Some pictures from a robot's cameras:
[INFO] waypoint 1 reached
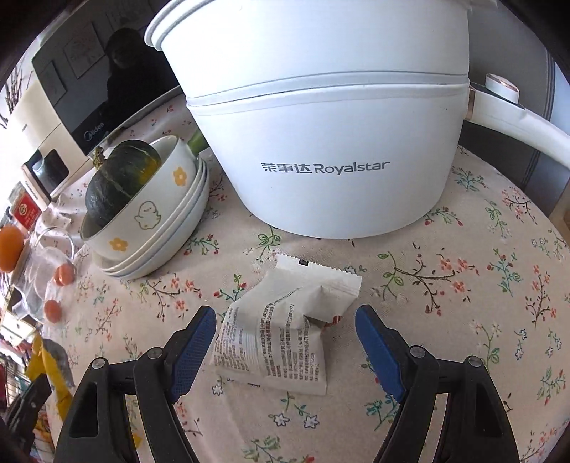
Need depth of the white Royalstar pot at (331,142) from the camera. I'd say 8.9 cm.
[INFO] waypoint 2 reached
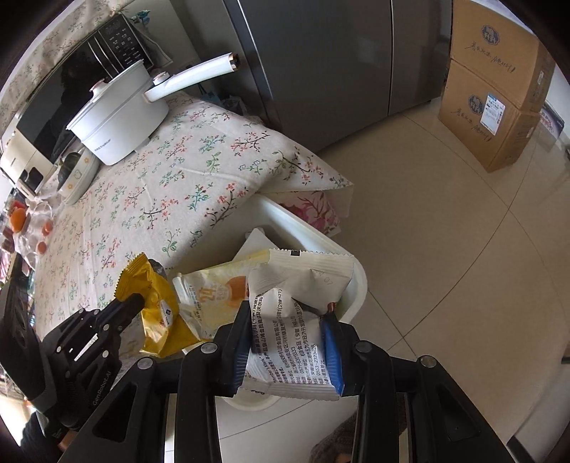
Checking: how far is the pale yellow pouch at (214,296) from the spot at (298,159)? Roughly 21.4 cm in a straight line.
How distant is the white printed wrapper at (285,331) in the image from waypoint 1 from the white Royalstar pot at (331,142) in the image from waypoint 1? I get 10.3 cm.
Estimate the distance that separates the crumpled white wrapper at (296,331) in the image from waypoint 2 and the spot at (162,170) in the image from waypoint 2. It's about 34.4 cm.
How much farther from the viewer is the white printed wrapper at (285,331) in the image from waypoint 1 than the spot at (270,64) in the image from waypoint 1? by 5.9 cm
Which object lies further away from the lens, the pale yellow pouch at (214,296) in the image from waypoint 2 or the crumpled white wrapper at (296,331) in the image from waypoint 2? The pale yellow pouch, I'd say.
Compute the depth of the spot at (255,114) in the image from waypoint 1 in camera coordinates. Its depth is about 8.7 cm.
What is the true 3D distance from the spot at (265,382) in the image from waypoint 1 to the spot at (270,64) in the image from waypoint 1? The distance is about 16.7 cm.
